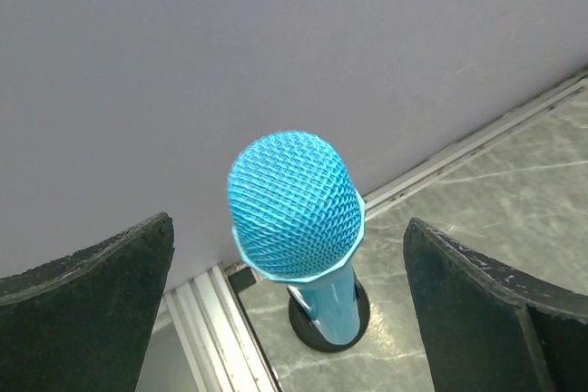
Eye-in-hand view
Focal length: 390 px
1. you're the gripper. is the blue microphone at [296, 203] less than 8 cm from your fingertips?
yes
